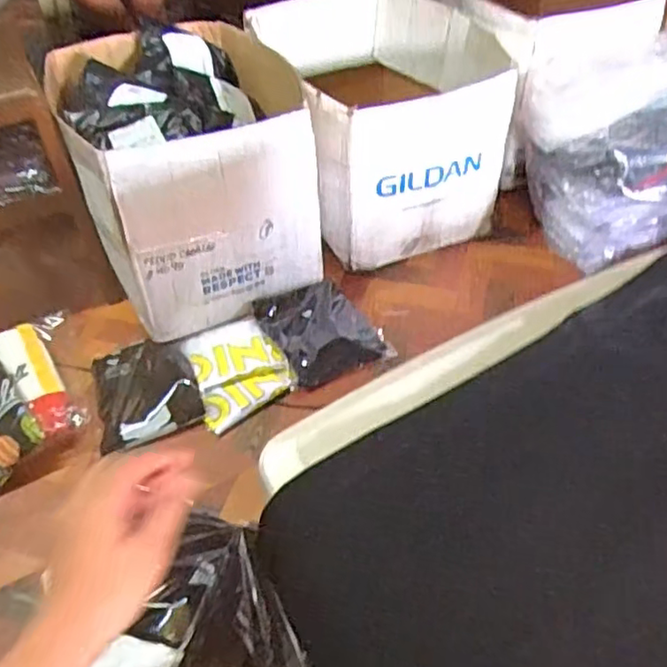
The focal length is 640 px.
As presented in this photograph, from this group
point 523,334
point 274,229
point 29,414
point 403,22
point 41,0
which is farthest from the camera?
point 41,0

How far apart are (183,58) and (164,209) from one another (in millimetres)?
537

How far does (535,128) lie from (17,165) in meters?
1.148

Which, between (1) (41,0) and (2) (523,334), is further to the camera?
(1) (41,0)

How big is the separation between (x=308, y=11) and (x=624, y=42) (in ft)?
2.705

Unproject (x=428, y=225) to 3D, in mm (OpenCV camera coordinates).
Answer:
(233, -266, 1566)

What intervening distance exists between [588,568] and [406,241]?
1.173 m

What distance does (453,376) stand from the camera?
20.40 inches

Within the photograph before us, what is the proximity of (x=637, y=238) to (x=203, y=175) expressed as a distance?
3.522 feet

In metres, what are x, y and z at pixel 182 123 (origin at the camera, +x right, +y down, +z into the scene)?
(-0.318, -0.443, 1.347)

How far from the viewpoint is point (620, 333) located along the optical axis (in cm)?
54.3

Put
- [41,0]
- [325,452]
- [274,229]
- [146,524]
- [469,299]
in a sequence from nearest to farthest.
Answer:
[146,524] < [325,452] < [274,229] < [469,299] < [41,0]

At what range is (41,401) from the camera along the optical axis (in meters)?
1.252

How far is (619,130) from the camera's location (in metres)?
1.471

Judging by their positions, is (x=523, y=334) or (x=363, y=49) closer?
(x=523, y=334)

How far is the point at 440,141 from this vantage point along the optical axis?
1.420m

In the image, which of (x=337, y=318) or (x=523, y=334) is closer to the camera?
(x=523, y=334)

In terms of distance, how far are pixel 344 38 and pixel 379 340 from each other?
946 millimetres

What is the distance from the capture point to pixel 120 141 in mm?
1336

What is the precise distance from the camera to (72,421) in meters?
1.205

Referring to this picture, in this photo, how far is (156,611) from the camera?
0.966 meters

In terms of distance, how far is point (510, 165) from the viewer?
5.663 ft

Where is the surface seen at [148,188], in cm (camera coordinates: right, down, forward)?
(-34.0, -26.5, 117.1)
